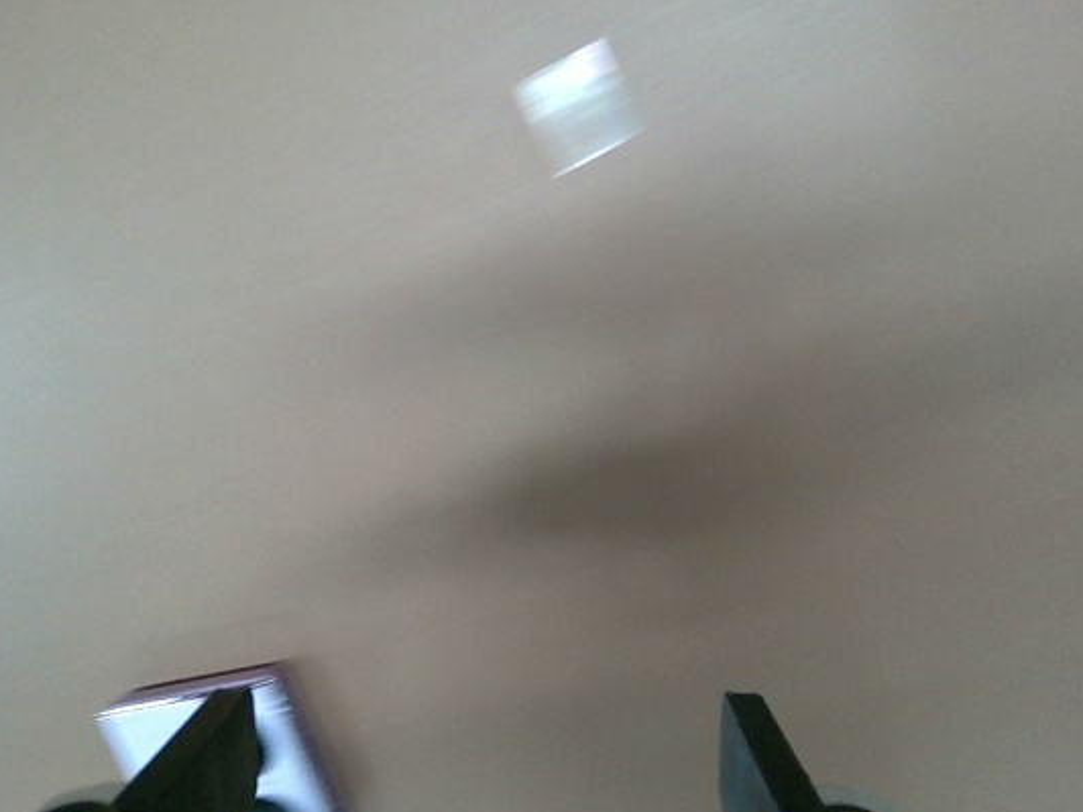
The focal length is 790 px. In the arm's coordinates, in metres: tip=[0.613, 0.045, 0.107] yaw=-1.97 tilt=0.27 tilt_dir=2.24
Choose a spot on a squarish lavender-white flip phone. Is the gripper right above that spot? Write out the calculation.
Squarish lavender-white flip phone: pixel (306, 778)
Going straight down, the gripper lands at: (552, 487)
Gap right in the image ≈ -0.099 m
Gap up in the image ≈ -0.125 m
Image right, in the arm's axes = (cos(yaw), sin(yaw)) = (cos(-1.97), sin(-1.97)) = (-0.389, -0.921)
Image up, in the arm's axes = (-sin(yaw), cos(yaw)) = (0.921, -0.389)
Move = gap right * image right + gap up * image up = -0.099 * (-0.389, -0.921) + (-0.125) * (0.921, -0.389) = (-0.077, 0.140) m
New position = tip + move = (0.613, 0.045) + (-0.077, 0.140) = (0.536, 0.185) m
Length of the move = sqrt((-0.077)^2 + 0.140^2) = 0.160 m
Lined up (within 0.02 m)? 0.160 >= 0.02, so no
